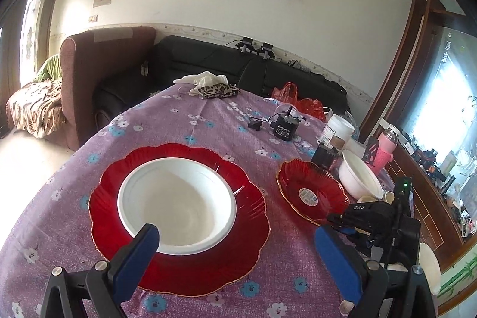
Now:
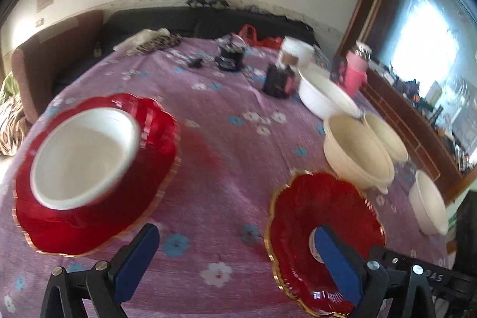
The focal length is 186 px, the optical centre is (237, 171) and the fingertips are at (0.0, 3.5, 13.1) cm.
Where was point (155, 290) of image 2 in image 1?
out of view
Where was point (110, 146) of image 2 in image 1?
[196, 199]
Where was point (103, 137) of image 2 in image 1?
[189, 188]
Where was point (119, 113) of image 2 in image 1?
[212, 173]
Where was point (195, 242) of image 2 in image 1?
[264, 288]
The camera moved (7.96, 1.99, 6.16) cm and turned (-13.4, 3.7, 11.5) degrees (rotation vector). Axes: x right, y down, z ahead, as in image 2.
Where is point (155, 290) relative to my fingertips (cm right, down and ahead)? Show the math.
In image 1: out of view, so can't triangulate
Depth by eye ≈ 11.8 cm
Right of the camera ≈ -6.7 cm
Down from the camera ≈ 9.8 cm
From the fingertips = (right, down, depth) - fingertips = (-6.7, 9.8, 11.8) - (0.0, 3.5, 13.1) = (-6.7, 6.3, -1.3) cm
Between the fingers? no
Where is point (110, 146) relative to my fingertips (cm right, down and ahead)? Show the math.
In image 1: (196, 199)
Lens distortion: too large to triangulate
Depth by eye ≈ 17.7 cm
Right of the camera ≈ -14.6 cm
Down from the camera ≈ -2.9 cm
From the fingertips = (right, down, depth) - fingertips = (-14.6, -2.9, 17.7) - (0.0, 3.5, 13.1) = (-14.6, -6.4, 4.6) cm
Between the fingers? no
